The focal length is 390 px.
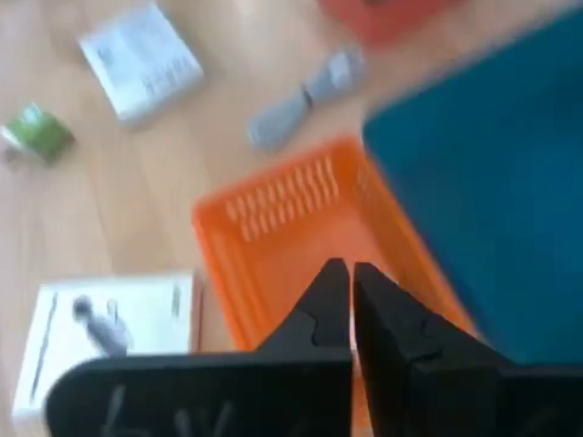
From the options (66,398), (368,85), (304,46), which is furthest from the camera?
(304,46)

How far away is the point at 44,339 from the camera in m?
0.279

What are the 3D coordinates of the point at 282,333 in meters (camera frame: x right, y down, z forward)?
(-0.001, 0.019, 0.065)

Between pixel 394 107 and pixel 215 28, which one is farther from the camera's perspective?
pixel 215 28

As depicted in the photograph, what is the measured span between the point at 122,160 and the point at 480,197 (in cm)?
29.0

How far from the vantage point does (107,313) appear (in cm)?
27.6

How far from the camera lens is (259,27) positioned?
14.85 inches

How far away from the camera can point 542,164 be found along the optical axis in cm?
26.7

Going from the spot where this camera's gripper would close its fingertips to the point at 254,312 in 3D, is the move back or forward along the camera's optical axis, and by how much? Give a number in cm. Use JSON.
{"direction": "forward", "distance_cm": 13.6}

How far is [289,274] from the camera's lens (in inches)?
10.77

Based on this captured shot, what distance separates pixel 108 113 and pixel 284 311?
253mm

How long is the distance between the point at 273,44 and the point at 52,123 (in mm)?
203

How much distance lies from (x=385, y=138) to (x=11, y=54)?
0.417 metres

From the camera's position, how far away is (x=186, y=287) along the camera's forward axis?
0.272 metres

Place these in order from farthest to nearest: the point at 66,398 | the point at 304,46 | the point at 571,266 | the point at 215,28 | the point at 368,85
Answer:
the point at 215,28 → the point at 304,46 → the point at 368,85 → the point at 571,266 → the point at 66,398

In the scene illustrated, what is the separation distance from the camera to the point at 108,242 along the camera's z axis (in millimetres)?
318

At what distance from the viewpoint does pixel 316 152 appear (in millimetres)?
252

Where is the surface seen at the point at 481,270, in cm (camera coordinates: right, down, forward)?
(12.4, 3.4, 24.8)

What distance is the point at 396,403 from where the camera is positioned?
0.065 m

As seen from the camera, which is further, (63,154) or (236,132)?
(63,154)

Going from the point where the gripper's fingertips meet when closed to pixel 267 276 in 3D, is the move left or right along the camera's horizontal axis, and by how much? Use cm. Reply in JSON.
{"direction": "left", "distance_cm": 3.4}

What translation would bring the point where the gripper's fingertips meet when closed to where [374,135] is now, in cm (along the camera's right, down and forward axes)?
(3.6, -7.2, 14.6)

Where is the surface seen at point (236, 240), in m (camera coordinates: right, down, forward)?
(-0.037, 0.015, 0.276)

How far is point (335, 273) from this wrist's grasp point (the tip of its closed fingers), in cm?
2.1

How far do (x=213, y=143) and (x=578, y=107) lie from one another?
0.939 ft

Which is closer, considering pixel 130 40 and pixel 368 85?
pixel 368 85
